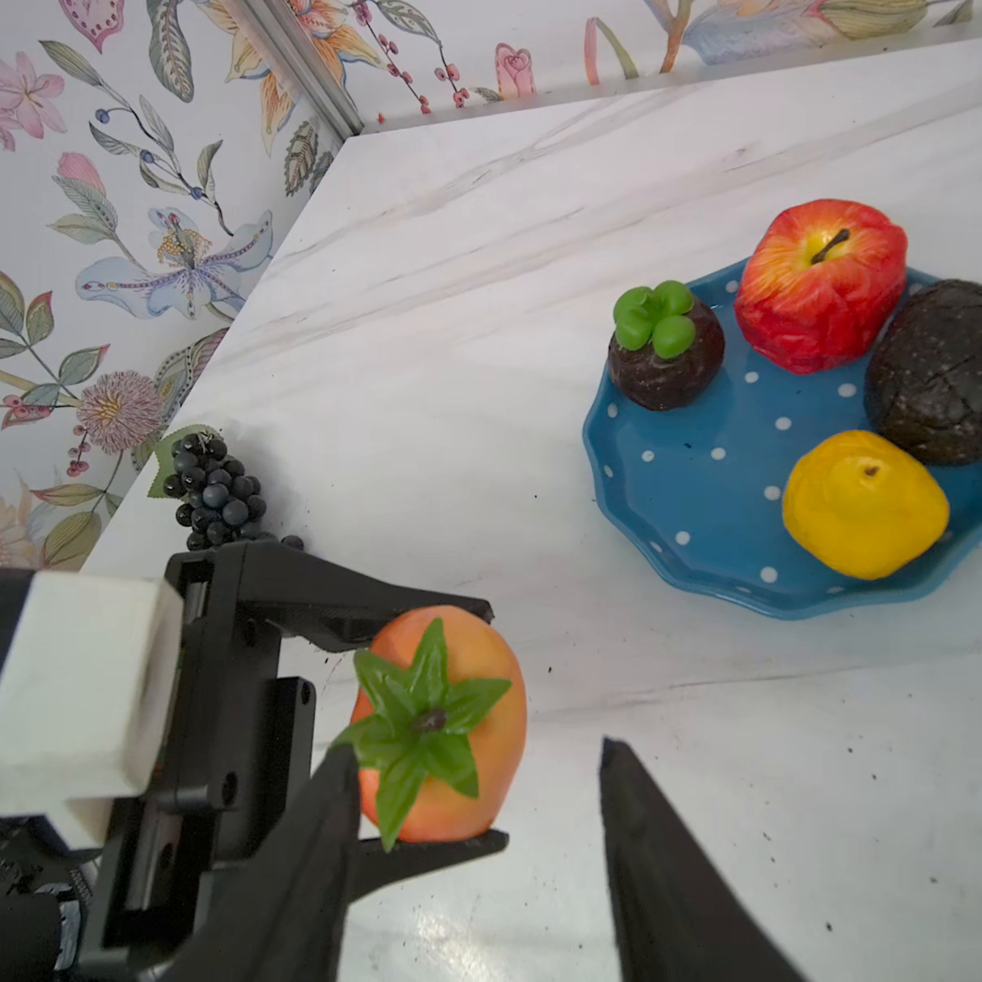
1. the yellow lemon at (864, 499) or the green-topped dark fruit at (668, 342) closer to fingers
yellow lemon
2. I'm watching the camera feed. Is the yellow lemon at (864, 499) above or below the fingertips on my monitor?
above
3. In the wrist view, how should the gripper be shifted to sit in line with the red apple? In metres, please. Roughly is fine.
0.15 right, 0.05 up
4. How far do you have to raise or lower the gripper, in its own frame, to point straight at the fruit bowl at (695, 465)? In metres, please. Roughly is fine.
0.05 down
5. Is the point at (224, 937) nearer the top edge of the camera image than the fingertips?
no
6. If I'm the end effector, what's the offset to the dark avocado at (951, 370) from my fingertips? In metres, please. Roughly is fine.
0.19 right, 0.02 up, 0.15 forward
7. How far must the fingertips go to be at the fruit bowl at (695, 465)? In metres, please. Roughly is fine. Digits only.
0.25
